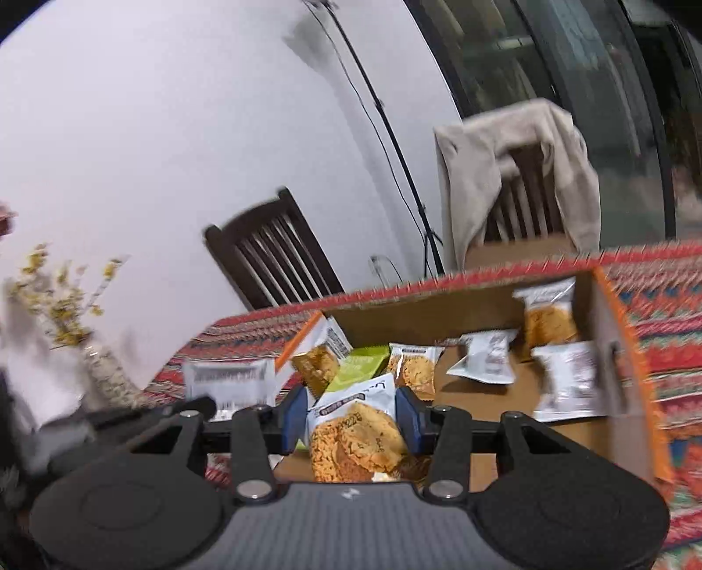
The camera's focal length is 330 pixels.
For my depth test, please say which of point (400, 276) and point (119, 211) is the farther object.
point (400, 276)
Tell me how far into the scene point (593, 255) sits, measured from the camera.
36.7 cm
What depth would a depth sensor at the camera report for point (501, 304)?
30.0 cm
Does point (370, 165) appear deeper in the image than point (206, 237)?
yes
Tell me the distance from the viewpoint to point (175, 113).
71.5 cm
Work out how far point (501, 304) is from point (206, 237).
74.4 cm
